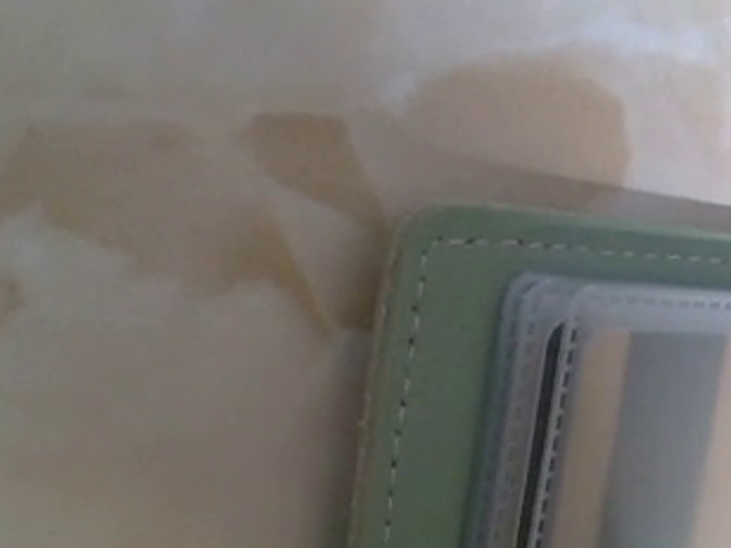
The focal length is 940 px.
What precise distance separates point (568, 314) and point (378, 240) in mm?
21

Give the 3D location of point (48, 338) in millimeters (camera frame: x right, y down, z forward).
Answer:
(-26, 6, 81)

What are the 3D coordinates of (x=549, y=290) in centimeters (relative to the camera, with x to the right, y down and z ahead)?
(1.8, 0.2, 9.2)

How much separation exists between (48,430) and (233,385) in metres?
0.016

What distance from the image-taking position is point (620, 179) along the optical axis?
0.321 ft

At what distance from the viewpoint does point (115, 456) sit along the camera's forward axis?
85mm

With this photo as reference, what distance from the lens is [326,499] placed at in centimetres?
9.3

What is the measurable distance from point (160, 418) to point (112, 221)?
18 mm

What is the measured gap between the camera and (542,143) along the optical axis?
0.308 ft

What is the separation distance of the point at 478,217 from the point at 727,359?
0.118 feet

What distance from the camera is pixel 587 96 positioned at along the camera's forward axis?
95 millimetres

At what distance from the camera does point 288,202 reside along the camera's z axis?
3.40 inches

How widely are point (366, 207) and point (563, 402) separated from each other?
0.029m

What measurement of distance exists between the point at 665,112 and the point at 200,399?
5.6cm

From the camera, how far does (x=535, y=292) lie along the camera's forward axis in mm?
91

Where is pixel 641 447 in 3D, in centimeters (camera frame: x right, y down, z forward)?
(3.1, 1.9, 10.0)

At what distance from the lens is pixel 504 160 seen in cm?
9.3

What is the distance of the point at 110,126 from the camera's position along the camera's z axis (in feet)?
0.263
